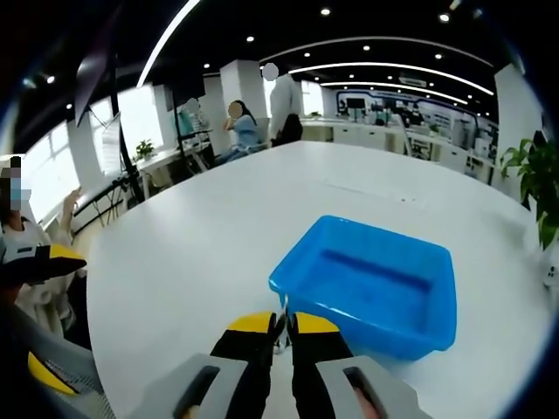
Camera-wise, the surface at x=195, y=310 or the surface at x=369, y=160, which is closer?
the surface at x=195, y=310
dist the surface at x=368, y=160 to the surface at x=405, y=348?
66.8 cm
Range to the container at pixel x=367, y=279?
19.5 cm
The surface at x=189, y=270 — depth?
23.5 cm
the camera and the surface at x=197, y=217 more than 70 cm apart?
no
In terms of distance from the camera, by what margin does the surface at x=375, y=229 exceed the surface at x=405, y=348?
9.4 cm
